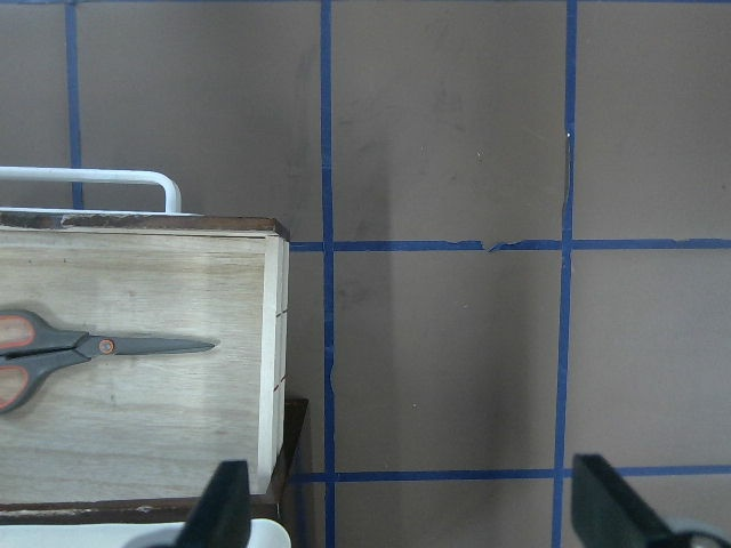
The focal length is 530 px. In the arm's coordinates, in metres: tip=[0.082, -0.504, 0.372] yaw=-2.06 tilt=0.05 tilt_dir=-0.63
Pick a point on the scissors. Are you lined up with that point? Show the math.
Scissors: at (37, 348)
Spot straight below the gripper: (378, 317)
Error right in the image ≈ -0.266 m
Error up in the image ≈ -0.003 m
Image right, in the arm's axes = (cos(yaw), sin(yaw)) = (cos(-2.06), sin(-2.06)) = (-0.470, -0.883)
Image up, in the arm's axes = (-sin(yaw), cos(yaw)) = (0.883, -0.470)
Move = error right * image right + error up * image up = -0.266 * (-0.470, -0.883) + (-0.003) * (0.883, -0.470) = (0.122, 0.236) m
Goal = tip + move = (0.082, -0.504) + (0.122, 0.236) = (0.204, -0.268) m
Distance to move = sqrt(0.122^2 + 0.236^2) = 0.266 m
Lined up (within 0.02 m)? 0.266 >= 0.02, so no
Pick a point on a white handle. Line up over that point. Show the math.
White handle: at (8, 174)
Spot straight below the gripper: (378, 317)
Error right in the image ≈ -0.269 m
Error up in the image ≈ 0.128 m
Image right, in the arm's axes = (cos(yaw), sin(yaw)) = (cos(-2.06), sin(-2.06)) = (-0.470, -0.883)
Image up, in the arm's axes = (-sin(yaw), cos(yaw)) = (0.883, -0.470)
Move = error right * image right + error up * image up = -0.269 * (-0.470, -0.883) + 0.128 * (0.883, -0.470) = (0.239, 0.177) m
Goal = tip + move = (0.082, -0.504) + (0.239, 0.177) = (0.321, -0.327) m
Distance to move = sqrt(0.239^2 + 0.177^2) = 0.297 m
Lined up before the move (within 0.02 m)? 0.297 >= 0.02, so no
